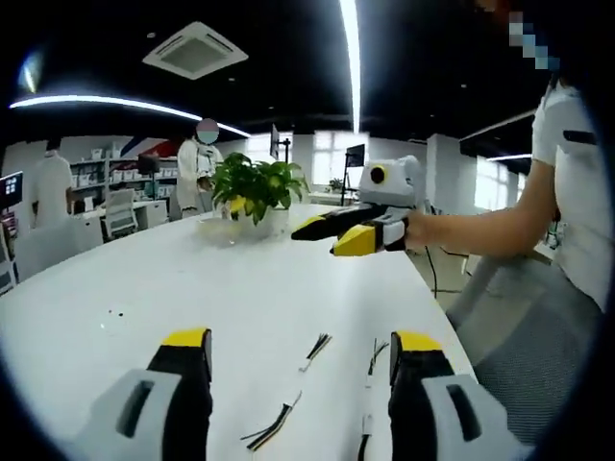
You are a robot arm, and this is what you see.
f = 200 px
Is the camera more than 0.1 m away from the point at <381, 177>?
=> Yes.
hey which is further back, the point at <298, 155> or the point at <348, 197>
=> point at <298, 155>
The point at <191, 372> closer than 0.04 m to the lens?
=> No.
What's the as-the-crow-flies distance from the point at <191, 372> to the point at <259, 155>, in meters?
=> 6.046
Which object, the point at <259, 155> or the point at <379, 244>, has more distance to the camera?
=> point at <259, 155>
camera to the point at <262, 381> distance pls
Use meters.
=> 0.193
